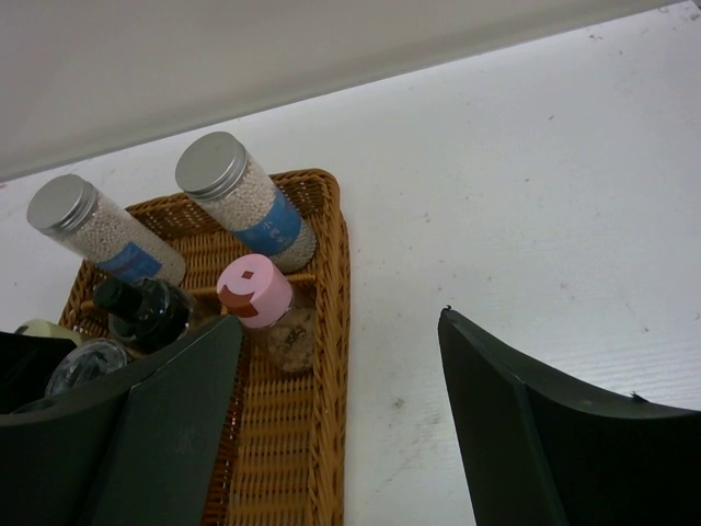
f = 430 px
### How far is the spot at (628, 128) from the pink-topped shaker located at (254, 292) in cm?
39.9 cm.

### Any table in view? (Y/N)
Y.

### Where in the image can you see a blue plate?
Can't see any blue plate.

